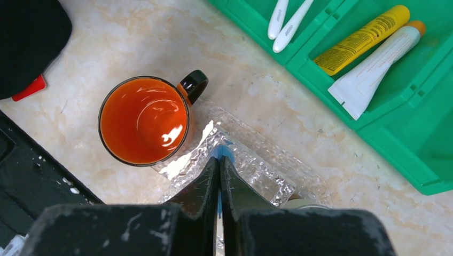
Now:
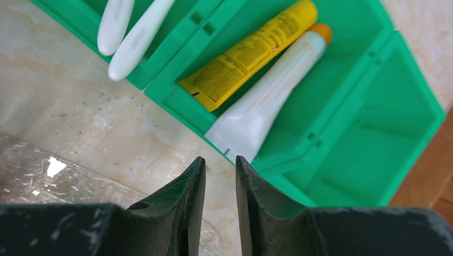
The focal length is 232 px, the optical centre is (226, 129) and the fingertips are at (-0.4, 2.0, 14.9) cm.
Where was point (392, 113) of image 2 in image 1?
out of view
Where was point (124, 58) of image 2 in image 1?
[281, 40]
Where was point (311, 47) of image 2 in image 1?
[407, 34]
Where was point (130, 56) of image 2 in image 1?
[284, 39]
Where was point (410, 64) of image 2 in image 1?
out of view
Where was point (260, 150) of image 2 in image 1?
[368, 105]
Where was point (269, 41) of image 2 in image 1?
[371, 32]
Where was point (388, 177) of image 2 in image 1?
out of view
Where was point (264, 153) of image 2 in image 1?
[372, 107]
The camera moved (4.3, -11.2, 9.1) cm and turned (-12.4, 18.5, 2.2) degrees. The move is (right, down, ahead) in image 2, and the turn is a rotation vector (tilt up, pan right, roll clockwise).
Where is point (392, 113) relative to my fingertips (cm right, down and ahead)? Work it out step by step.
Match in image 1: out of view, so can't triangulate
Estimated depth ≈ 27.0 cm
Right of the camera ≈ 19.6 cm
Down from the camera ≈ -1.9 cm
From the fingertips = (right, down, depth) − fingertips = (19.6, -1.9, 27.0) − (-0.4, 2.0, 14.9) = (20.0, -3.9, 12.1) cm
Would closing now pinch that exact spot? no
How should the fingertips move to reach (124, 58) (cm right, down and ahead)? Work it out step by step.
Match in image 1: (281, 40)
Lens distortion: small
Without the rotation = (281, 40) rotated by (12.4, -18.5, -2.2) degrees = (202, -22)
Disparity in y = -22 − 58 = -80 px
Pixels from centre = -22 − 129 = -151 px
Depth = (focal length × move down − pixels from centre × move ahead) ÷ disparity = (232 × (-11.2) − (-151) × 9.1) ÷ (-80) = (-2598.4 − (-1374.1)) ÷ (-80) = -1224.3 ÷ (-80) = 15.3 cm
Right of the camera = (x − centre x) × depth ÷ focal length = (124 − 226) × 15.3 ÷ 232 = -6.7 cm
Down from the camera = (y − centre y) × depth ÷ focal length = (58 − 129) × 15.3 ÷ 232 = -4.7 cm
From the fingertips = (right, down, depth) − fingertips = (-6.7, -4.7, 15.3) − (-0.4, 2.0, 14.9) = (-6.3, -6.7, 0.4) cm
Would closing now pinch that exact spot? no
